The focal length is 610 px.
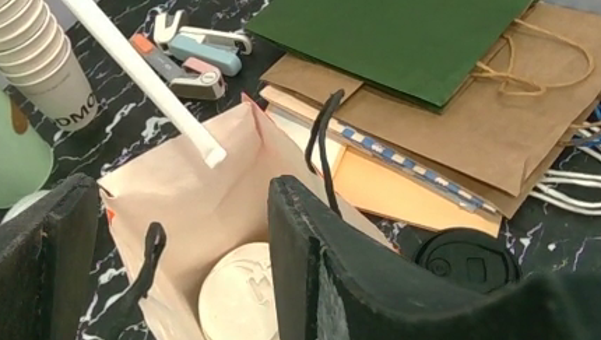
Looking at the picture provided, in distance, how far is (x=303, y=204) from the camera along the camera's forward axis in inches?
4.82

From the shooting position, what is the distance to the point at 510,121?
1.942ft

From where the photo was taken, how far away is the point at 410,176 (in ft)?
2.023

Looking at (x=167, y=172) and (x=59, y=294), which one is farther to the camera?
(x=167, y=172)

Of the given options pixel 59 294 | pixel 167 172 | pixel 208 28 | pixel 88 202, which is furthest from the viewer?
pixel 208 28

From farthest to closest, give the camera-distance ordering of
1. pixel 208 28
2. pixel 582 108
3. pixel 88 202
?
1. pixel 208 28
2. pixel 582 108
3. pixel 88 202

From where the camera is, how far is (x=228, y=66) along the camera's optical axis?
730 millimetres

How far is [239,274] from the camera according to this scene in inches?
18.21

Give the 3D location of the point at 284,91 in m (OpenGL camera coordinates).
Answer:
(-0.020, 0.089, -0.686)

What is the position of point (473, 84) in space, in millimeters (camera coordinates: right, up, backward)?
(170, 87, -635)

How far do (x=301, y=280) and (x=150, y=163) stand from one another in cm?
28.5

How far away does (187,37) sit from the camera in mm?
765

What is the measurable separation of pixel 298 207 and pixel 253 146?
285 mm

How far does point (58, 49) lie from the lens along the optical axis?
2.121ft

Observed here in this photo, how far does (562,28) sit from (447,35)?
4.51 inches

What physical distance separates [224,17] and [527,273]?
48.8 centimetres

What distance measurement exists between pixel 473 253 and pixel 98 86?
511 mm

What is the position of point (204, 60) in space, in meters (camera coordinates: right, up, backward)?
(-0.121, 0.137, -0.746)

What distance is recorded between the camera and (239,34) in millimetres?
781

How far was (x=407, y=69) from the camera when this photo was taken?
25.18 inches

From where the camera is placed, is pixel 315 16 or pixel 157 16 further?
pixel 157 16

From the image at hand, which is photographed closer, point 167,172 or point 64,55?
point 167,172

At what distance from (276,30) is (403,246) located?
0.294 metres
